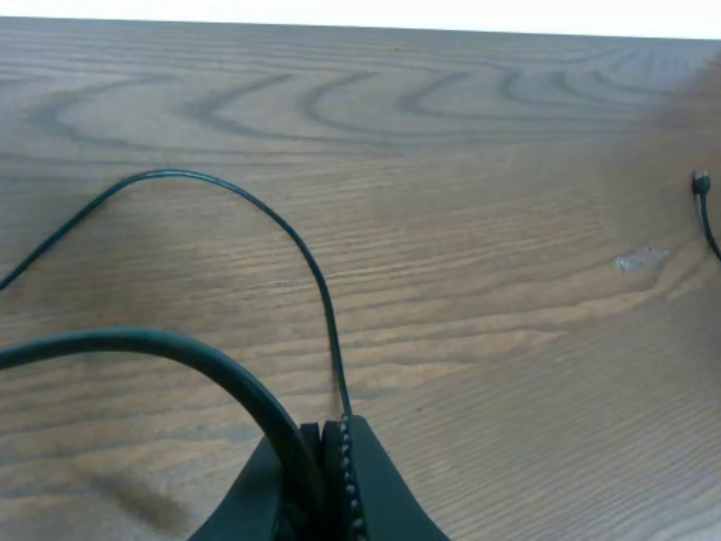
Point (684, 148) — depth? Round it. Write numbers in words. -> Sixty-three centimetres
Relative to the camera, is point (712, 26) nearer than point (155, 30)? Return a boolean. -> False
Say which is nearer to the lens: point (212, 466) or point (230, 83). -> Point (212, 466)
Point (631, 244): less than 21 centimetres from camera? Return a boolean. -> False
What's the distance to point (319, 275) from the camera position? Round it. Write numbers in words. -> Thirty-five centimetres
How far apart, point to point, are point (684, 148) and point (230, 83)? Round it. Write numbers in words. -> Fifty-five centimetres
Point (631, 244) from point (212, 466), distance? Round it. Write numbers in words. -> Forty-four centimetres
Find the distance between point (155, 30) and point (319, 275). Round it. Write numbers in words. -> Twenty-five centimetres
